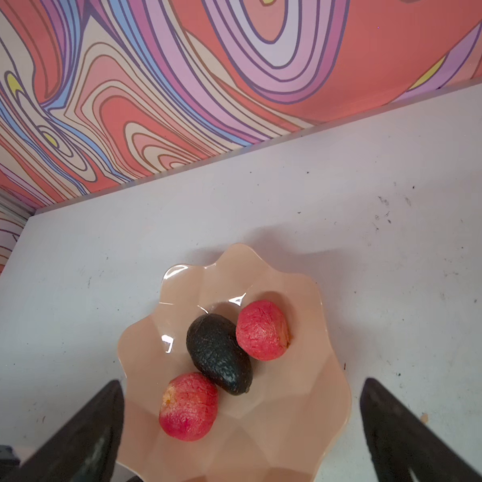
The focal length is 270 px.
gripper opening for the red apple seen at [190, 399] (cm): 6
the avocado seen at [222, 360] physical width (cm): 5
